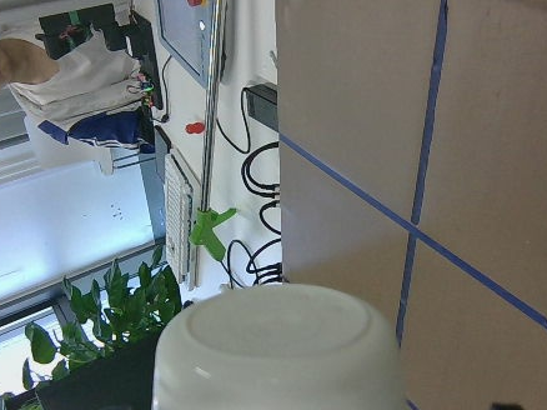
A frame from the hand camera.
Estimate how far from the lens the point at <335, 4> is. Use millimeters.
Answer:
555 millimeters.
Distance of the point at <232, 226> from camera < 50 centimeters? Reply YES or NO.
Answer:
NO.
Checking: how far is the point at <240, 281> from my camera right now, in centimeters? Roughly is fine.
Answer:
122 centimeters.
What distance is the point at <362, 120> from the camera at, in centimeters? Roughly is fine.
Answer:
58 centimeters.
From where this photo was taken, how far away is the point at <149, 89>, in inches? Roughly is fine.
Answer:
50 inches.
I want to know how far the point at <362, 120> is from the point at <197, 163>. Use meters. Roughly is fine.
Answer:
0.66 meters.
